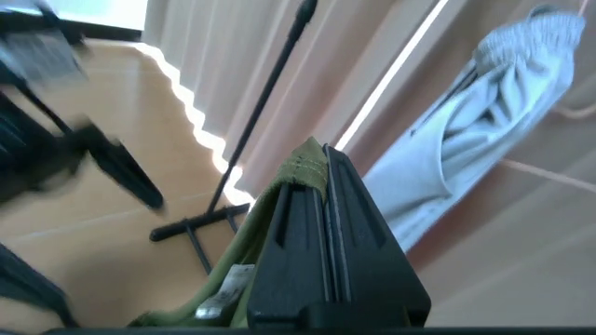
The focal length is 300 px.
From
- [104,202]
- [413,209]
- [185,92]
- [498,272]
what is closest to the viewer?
[413,209]

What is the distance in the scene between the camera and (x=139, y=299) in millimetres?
814

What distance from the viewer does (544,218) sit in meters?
0.560

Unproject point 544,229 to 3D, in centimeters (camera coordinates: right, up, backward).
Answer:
(46.6, -11.4, -56.5)

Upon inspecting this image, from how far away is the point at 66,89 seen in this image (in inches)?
46.78

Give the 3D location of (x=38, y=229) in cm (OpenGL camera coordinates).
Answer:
(-72.3, -16.8, -82.9)

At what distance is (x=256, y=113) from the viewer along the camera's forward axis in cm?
80.4

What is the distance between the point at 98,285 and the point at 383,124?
0.846m

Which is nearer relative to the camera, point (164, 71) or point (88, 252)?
point (88, 252)

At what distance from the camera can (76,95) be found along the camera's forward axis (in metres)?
1.184

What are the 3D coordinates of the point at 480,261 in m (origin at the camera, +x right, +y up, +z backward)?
(0.403, -0.202, -0.658)

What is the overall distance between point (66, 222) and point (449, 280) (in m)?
1.053

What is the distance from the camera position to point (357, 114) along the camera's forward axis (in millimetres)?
747

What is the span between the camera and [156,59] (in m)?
1.427

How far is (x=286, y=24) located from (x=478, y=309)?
33.78 inches

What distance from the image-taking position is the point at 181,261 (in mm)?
923

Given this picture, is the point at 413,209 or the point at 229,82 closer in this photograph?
the point at 413,209

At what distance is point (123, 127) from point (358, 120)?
94.1cm

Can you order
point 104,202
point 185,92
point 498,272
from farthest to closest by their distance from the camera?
1. point 185,92
2. point 104,202
3. point 498,272

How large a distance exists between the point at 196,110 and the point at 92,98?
40.3 centimetres

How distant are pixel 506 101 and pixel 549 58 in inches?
1.99

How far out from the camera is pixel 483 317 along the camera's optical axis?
0.679 metres

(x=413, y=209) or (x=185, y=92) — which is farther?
(x=185, y=92)
